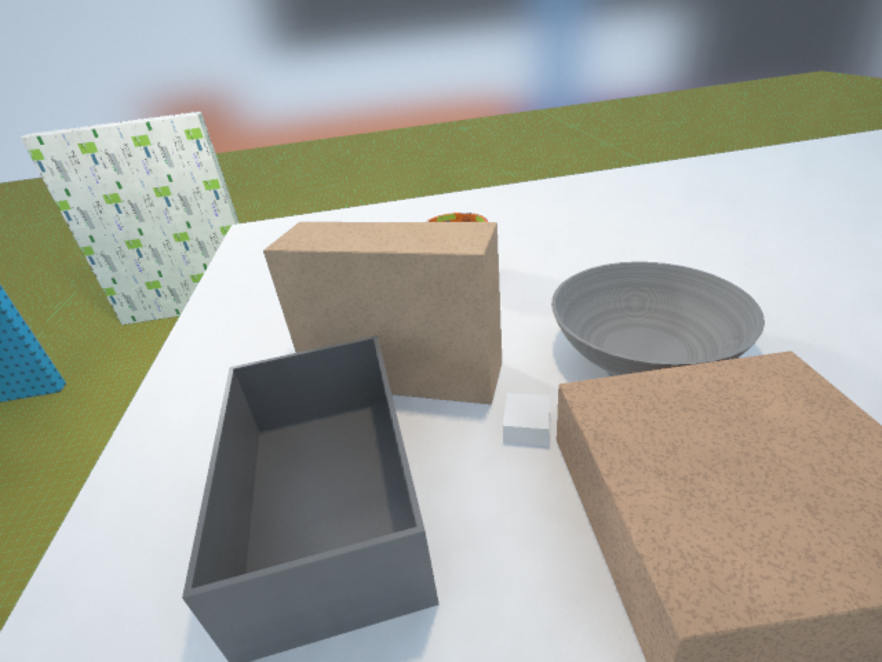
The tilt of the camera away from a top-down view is 57°.
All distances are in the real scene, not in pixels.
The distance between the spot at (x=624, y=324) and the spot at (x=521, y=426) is 177 millimetres.
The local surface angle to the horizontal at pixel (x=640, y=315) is 35°.
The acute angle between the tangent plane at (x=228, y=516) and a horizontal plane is 90°.
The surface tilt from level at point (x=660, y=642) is 90°.
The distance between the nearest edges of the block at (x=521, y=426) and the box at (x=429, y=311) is 14 millimetres.
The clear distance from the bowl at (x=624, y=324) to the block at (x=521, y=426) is 44 millimetres.
